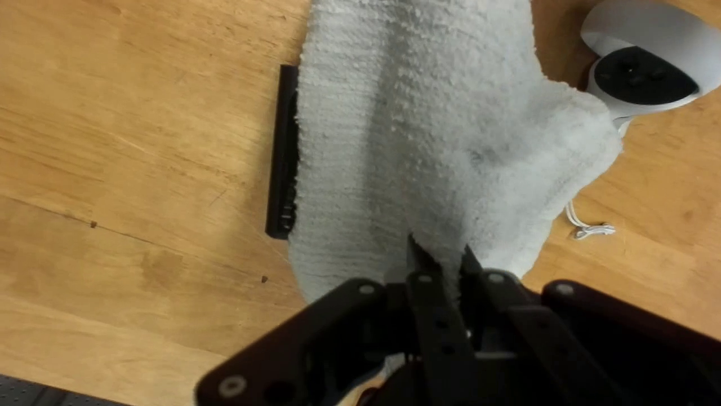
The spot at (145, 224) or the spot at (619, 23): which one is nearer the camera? spot at (619, 23)
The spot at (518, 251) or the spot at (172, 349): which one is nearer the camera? spot at (518, 251)
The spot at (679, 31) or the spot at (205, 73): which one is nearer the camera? spot at (679, 31)
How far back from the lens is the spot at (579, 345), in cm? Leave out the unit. 9.0
